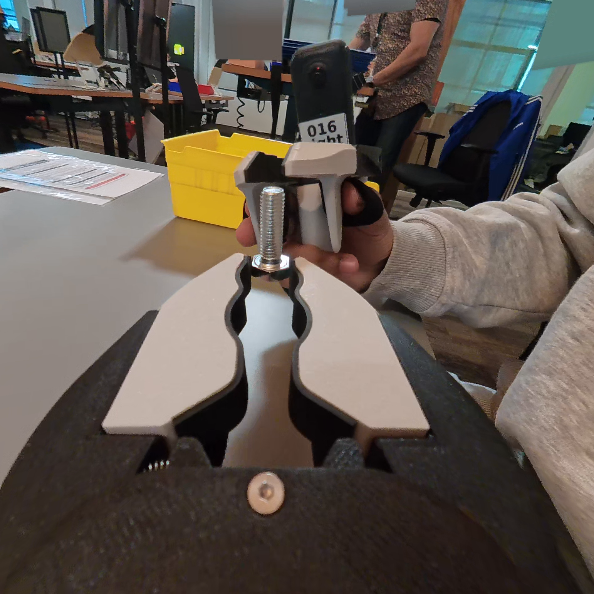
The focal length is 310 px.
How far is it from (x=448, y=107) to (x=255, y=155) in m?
5.922

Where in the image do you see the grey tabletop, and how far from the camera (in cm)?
(22, 292), 25.0 cm

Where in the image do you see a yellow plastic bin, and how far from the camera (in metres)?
(200, 184), 0.402 metres

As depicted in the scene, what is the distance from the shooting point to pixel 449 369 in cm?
143.5

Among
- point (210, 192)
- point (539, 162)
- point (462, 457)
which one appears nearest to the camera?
point (462, 457)

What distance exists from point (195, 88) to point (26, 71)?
1785mm

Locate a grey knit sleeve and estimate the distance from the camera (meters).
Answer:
(482,264), 0.304 meters

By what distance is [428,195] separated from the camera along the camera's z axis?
7.351 ft

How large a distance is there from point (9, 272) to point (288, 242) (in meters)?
0.266

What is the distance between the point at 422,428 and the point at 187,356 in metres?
0.056

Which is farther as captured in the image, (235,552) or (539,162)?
(539,162)

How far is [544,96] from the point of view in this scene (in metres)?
3.829

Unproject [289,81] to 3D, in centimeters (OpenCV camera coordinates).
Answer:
(-4.3, -104.2, 144.4)

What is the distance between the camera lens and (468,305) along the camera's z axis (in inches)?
12.46

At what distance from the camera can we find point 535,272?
31.3cm

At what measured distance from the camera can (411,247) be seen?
29.0 centimetres

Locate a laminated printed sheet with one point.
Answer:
[54,172]

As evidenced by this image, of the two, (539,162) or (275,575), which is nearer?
(275,575)

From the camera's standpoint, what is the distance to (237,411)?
0.077 metres

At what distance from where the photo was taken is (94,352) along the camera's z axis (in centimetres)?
21.6

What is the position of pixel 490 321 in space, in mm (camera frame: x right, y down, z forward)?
(192, 23, 332)
